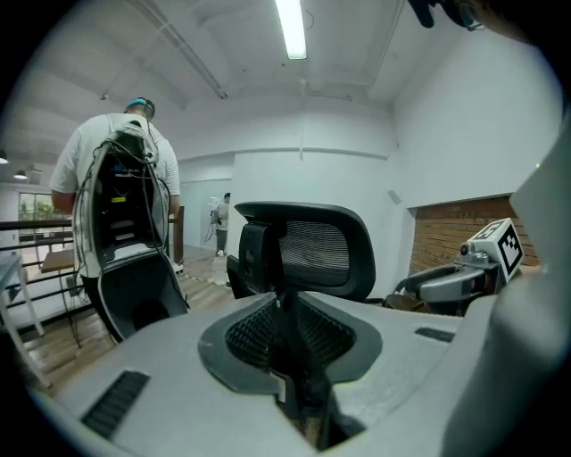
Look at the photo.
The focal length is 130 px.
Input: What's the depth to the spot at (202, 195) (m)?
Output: 3.86
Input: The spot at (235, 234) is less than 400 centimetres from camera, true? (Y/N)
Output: Y
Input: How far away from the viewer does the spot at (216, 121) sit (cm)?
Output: 183
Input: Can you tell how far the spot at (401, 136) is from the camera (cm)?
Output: 133
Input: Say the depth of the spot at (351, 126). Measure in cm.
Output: 152
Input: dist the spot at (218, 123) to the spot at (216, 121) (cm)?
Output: 7
